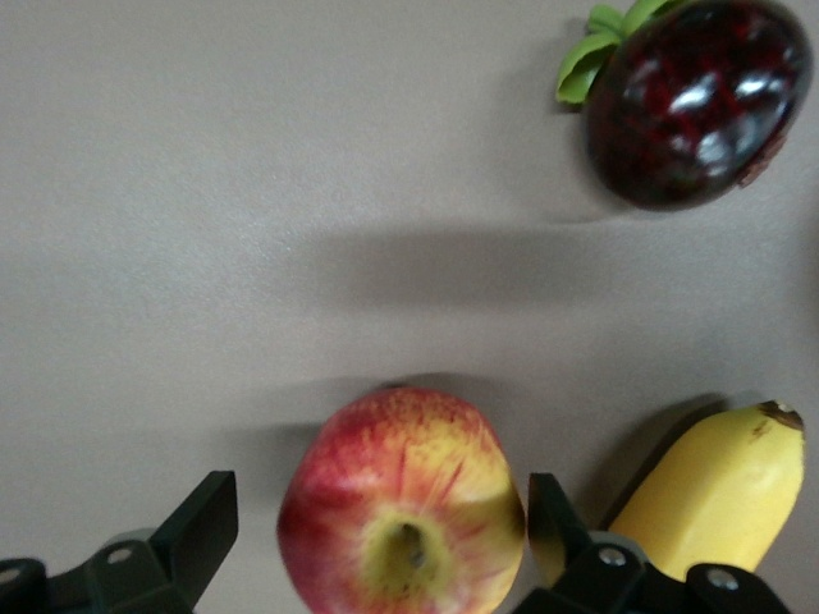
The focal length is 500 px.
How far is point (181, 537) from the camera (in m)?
0.116
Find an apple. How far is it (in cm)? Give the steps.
Location: (402, 511)
Edges: (283, 500), (520, 500)
Size in the image = 520 - 283 = 237 px
Physical size ~ 6.8 cm
Distance from the camera = focal length * physical size / size in the image = 500 * 6.8 / 237 = 14.3 cm
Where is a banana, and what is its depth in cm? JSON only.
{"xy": [714, 502], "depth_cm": 16.3}
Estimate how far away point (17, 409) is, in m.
0.193
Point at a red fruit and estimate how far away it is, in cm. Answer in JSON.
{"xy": [695, 101], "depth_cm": 13.3}
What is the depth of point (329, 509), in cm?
13.2
